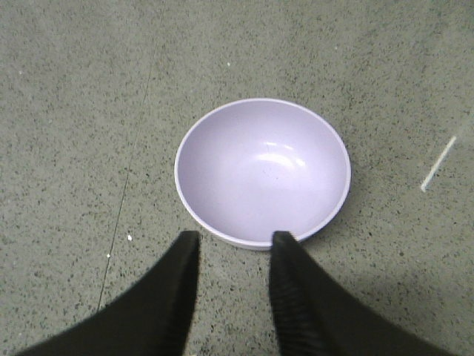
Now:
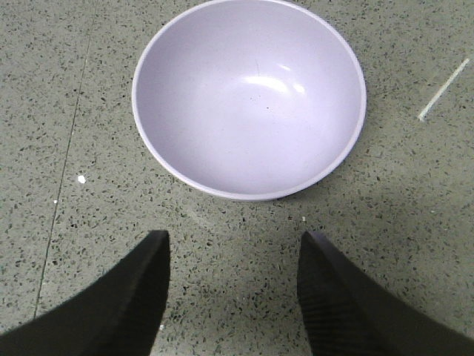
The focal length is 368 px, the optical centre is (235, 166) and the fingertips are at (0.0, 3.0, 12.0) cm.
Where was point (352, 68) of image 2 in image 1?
[338, 146]
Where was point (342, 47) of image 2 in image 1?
[330, 131]
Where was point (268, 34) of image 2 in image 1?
[275, 123]
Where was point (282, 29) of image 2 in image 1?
[285, 119]
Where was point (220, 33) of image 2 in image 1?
[238, 124]
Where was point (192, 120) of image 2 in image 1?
[217, 188]
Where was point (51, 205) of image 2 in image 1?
[105, 258]
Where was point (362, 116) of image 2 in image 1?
[348, 181]
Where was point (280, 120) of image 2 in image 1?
[287, 187]
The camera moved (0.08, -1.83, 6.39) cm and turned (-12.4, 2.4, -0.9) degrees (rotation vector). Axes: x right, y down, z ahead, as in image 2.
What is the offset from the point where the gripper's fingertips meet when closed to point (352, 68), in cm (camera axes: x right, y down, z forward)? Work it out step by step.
Same point in image 1: (338, 146)
Lens distortion: small
With the camera's turn undone = (338, 146) rotated by (12.4, -2.4, 0.9) degrees = (326, 66)
Disparity in x = 326 − 352 = -26 px
Pixels from centre = 326 − 235 = 91 px
Depth = (focal length × move right − pixels from centre × move ahead) ÷ disparity = (368 × 0.08 − 91 × 6.39) ÷ (-26) = (29.44 − 581.49) ÷ (-26) = -552.05 ÷ (-26) = 21.2 cm
Right of the camera = (x − centre x) × depth ÷ focal length = (352 − 235) × 21.2 ÷ 368 = 6.7 cm
Down from the camera = (y − centre y) × depth ÷ focal length = (68 − 166) × 21.2 ÷ 368 = -5.6 cm
Offset = (right, down, depth) − fingertips = (6.7, -5.6, 21.2) − (0.0, 3.0, 12.0) = (6.7, -8.6, 9.2) cm
Between the fingers? no
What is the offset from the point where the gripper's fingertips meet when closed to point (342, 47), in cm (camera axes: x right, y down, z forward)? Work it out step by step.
Same point in image 1: (330, 131)
Lens distortion: small
With the camera's turn undone = (330, 131) rotated by (12.4, -2.4, 0.9) degrees = (319, 50)
Disparity in x = 319 − 342 = -23 px
Pixels from centre = 319 − 235 = 84 px
Depth = (focal length × move right − pixels from centre × move ahead) ÷ disparity = (368 × 0.08 − 84 × 6.39) ÷ (-23) = (29.44 − 536.76) ÷ (-23) = -507.32 ÷ (-23) = 22.1 cm
Right of the camera = (x − centre x) × depth ÷ focal length = (342 − 235) × 22.1 ÷ 368 = 6.4 cm
Down from the camera = (y − centre y) × depth ÷ focal length = (47 − 166) × 22.1 ÷ 368 = -7.1 cm
Offset = (right, down, depth) − fingertips = (6.4, -7.1, 22.1) − (0.0, 3.0, 12.0) = (6.4, -10.1, 10.1) cm
Between the fingers? no
